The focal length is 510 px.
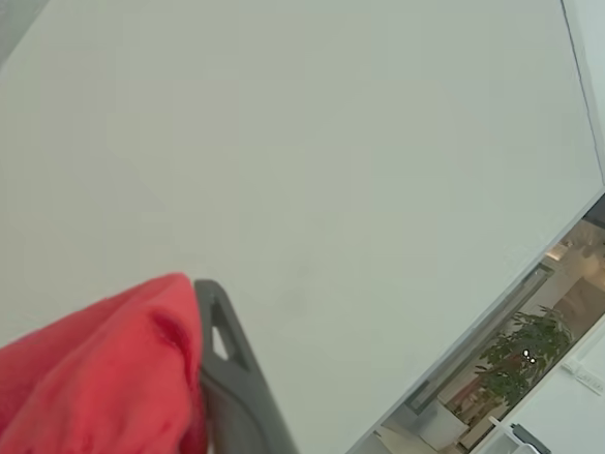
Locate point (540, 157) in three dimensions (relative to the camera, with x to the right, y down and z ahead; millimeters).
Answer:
(367, -108, 913)

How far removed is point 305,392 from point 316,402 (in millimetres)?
54

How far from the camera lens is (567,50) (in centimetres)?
80.4

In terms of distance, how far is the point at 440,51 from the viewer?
65.2 centimetres

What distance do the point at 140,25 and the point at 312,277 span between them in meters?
0.421

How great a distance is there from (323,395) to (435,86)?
1.735 feet

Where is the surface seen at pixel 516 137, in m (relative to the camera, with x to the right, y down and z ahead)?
(0.305, -0.130, 0.840)

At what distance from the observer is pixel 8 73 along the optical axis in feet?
1.240

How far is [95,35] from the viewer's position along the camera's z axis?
40.7 centimetres

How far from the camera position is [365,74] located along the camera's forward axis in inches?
23.65

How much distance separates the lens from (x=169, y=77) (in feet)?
1.525

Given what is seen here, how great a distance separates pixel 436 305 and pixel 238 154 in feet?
1.845

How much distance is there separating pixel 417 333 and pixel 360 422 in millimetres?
217

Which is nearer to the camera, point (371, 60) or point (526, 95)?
point (371, 60)

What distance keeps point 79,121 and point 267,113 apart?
8.01 inches

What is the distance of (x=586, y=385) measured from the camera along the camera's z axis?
2.767 m

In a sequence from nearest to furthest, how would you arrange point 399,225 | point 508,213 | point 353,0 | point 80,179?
point 80,179 < point 353,0 < point 399,225 < point 508,213

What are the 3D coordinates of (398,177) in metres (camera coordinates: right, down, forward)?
(0.123, -0.065, 0.726)

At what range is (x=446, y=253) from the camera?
0.898 meters

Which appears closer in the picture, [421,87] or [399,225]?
[421,87]

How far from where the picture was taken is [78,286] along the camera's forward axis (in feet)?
1.669

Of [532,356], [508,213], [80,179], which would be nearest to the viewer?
[80,179]

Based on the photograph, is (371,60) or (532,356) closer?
(371,60)
